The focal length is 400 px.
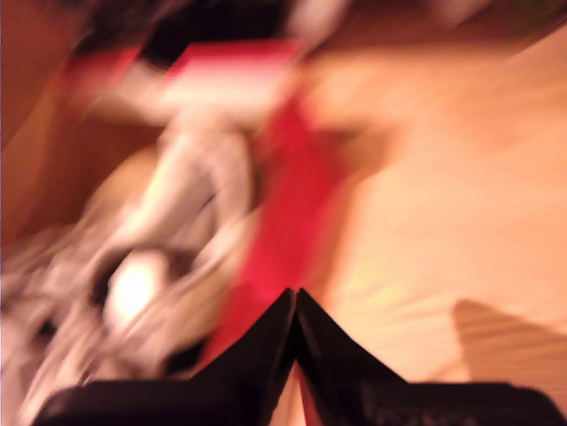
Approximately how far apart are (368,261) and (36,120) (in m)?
0.259

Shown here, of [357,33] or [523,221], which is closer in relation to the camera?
[523,221]

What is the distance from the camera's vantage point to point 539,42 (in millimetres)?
307

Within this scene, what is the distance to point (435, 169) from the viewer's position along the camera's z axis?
28.8 cm

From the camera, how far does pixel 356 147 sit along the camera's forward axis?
1.063 ft

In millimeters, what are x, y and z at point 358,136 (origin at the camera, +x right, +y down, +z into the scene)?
(57, -63, 329)

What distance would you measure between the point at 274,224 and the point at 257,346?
0.119 metres

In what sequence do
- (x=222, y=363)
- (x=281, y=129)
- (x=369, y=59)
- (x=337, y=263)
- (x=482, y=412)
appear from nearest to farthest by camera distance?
1. (x=482, y=412)
2. (x=222, y=363)
3. (x=281, y=129)
4. (x=337, y=263)
5. (x=369, y=59)

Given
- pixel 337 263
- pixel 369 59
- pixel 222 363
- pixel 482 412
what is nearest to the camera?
pixel 482 412

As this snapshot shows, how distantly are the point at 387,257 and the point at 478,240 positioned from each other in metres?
0.057

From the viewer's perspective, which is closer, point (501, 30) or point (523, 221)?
point (523, 221)

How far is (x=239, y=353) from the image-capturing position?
8.9cm

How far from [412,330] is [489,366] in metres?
0.043

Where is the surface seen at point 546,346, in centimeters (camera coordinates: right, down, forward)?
(13.6, 7.1, 21.4)

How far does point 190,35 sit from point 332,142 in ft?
0.700

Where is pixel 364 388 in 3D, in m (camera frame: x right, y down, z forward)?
(0.011, 0.024, 0.056)

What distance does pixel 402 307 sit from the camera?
25.1 cm

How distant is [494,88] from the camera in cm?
30.2

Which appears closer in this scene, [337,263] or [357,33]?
[337,263]

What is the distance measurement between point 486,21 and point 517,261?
21.2 centimetres

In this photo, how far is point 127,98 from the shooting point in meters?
0.270

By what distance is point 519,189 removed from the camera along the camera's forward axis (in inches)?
10.21

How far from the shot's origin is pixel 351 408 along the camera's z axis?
0.204 ft
